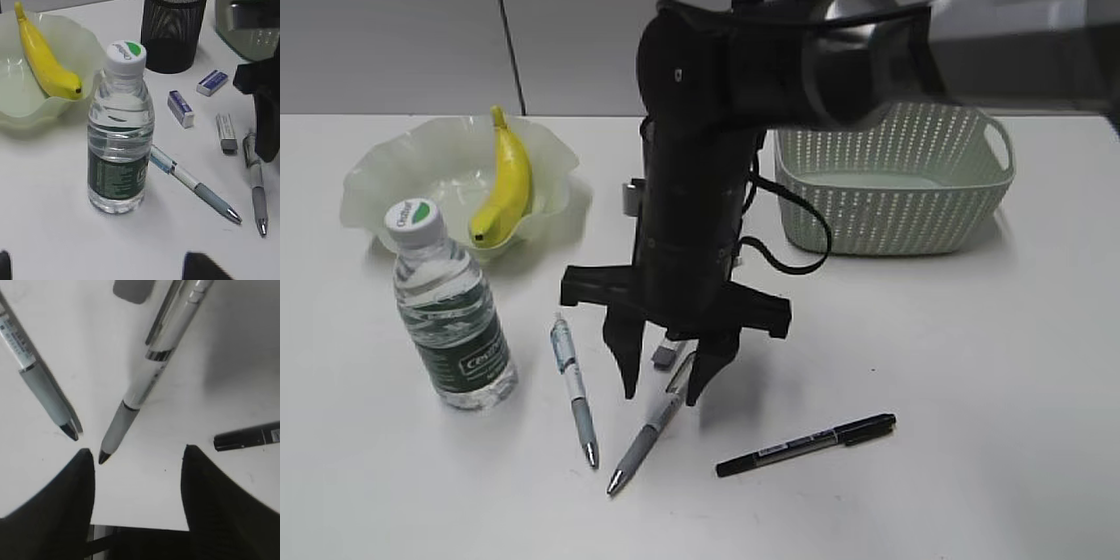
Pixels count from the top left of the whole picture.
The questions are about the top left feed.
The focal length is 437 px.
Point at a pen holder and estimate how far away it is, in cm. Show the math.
Pixel: (175, 21)
Opposite edges: (142, 21), (201, 26)
Size in pixels = √((201 - 142)² + (26 - 21)²) = 59 px
Actual size ≈ 7.5 cm
Depth = focal length · actual size / size in pixels = 437 · 7.5 / 59 = 55.6 cm
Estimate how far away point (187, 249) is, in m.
0.408
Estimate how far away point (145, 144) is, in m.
0.372
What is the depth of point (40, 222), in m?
0.429
